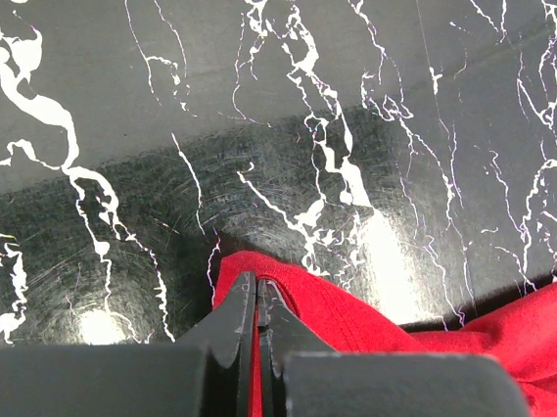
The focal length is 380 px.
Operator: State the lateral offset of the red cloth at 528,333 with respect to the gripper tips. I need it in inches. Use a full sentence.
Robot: The side-to-side move that centers the gripper on the red cloth at 528,333 is 6.6 inches right.
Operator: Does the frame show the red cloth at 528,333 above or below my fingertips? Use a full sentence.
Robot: In the frame, the red cloth at 528,333 is below the fingertips.
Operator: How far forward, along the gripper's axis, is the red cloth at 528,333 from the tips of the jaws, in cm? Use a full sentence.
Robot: The approach depth from the fingertips to the red cloth at 528,333 is about 2.6 centimetres.
